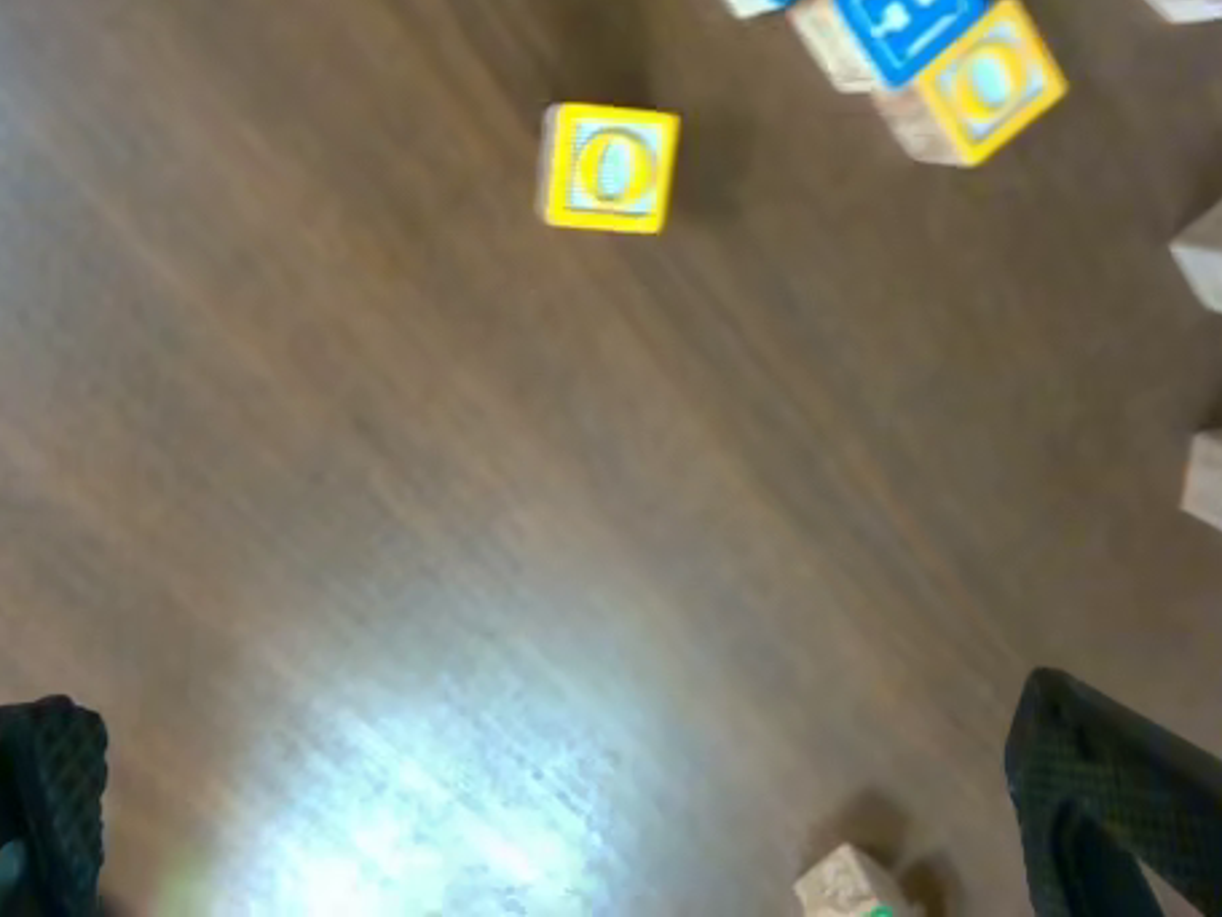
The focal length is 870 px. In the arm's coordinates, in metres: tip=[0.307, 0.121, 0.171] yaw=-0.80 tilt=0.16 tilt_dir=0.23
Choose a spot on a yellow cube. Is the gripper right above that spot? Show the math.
Yellow cube: at (609, 154)
Spot straight below the gripper: (477, 357)
Offset right in the picture ~ 0.032 m
Offset up in the picture ~ 0.061 m
Picture right, in the arm's axes = (cos(yaw), sin(yaw)) = (cos(-0.80), sin(-0.80)) = (0.697, -0.717)
Picture up, in the arm's axes = (-sin(yaw), cos(yaw)) = (0.717, 0.697)
Move = offset right * picture right + offset up * picture up = 0.032 * (0.697, -0.717) + 0.061 * (0.717, 0.697) = (0.066, 0.020) m
New position = tip + move = (0.307, 0.121) + (0.066, 0.020) = (0.373, 0.141) m
Length of the move = sqrt(0.066**2 + 0.020**2) = 0.069 m
Lined up (within 0.02 m)? 0.069 >= 0.02, so no
